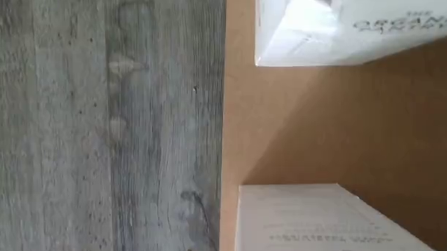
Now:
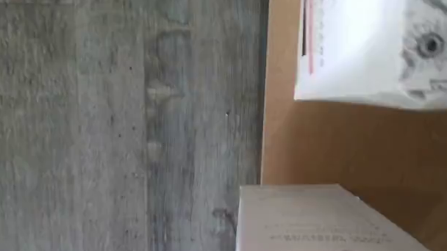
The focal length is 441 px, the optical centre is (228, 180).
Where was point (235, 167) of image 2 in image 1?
[204, 146]
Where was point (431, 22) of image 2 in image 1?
out of view
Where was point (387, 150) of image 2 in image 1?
[358, 120]
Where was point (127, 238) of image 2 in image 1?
[91, 222]
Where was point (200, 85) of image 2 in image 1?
[165, 58]
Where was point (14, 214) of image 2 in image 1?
out of view
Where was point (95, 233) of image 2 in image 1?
[56, 217]
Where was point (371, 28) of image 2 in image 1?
out of view
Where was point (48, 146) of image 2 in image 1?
[6, 123]
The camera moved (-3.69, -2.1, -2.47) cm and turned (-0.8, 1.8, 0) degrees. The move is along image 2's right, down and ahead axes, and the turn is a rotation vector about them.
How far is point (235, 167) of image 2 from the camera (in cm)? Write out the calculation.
Same point in image 1: (204, 146)
Lens distortion: small
With the camera's turn undone = (204, 146) rotated by (0.8, -1.8, 0) degrees = (190, 140)
Shift in x = 190 − 235 = -45 px
Pixels from centre = 190 − 228 = -38 px
Depth = (focal length × move right − pixels from centre × move ahead) ÷ shift = (441 × (-3.69) − (-38) × (-2.47)) ÷ (-45) = (-1627.29 − 93.86) ÷ (-45) = -1721.15 ÷ (-45) = 38.2 cm
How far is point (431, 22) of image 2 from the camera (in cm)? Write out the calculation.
Same point in image 1: out of view, so can't triangulate
Estimated depth ≈ 12.0 cm
